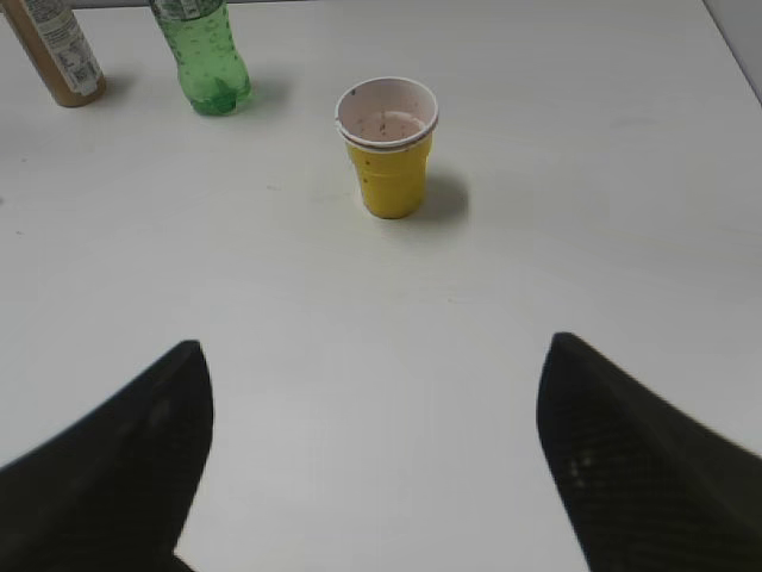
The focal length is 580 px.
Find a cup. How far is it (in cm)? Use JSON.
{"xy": [388, 149], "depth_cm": 37.4}
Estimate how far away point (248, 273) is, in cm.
41.9
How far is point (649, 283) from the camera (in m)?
0.389
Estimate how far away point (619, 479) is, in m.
0.089
